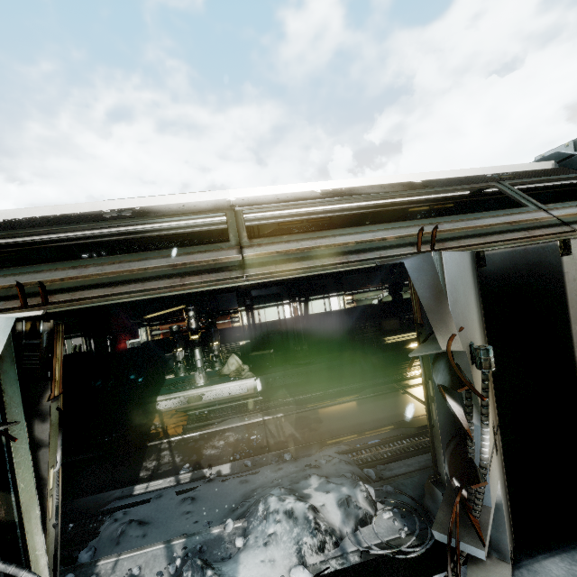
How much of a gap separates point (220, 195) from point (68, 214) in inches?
96.2

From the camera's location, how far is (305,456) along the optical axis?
16.8 ft

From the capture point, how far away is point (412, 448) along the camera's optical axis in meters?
4.96

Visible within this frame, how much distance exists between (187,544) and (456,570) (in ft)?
9.10

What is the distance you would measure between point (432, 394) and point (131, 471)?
5684 millimetres

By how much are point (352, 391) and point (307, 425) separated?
1.94m

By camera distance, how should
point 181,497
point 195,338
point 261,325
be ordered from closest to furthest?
point 181,497 → point 195,338 → point 261,325

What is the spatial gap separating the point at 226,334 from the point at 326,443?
19.7ft

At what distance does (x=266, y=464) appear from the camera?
16.5ft

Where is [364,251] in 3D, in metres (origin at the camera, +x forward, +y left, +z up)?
(2.84, -0.75, 0.37)

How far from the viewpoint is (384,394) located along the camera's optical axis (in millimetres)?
7273

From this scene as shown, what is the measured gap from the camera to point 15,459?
6.82 feet

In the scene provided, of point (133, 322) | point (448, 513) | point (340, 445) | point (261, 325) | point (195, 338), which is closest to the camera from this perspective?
point (448, 513)

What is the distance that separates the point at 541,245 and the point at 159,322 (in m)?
10.4

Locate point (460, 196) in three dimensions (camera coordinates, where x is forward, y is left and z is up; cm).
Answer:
(442, -263, 142)

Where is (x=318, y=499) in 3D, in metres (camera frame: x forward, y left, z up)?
(3.34, -0.35, -2.44)

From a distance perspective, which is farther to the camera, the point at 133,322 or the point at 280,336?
the point at 280,336

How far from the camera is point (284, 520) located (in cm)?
303

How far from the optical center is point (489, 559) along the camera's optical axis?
2434mm

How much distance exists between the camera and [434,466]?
3.02 metres

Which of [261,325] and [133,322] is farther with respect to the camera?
[261,325]

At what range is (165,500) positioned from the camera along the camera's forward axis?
4.49 m

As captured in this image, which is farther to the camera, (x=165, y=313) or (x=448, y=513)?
(x=165, y=313)
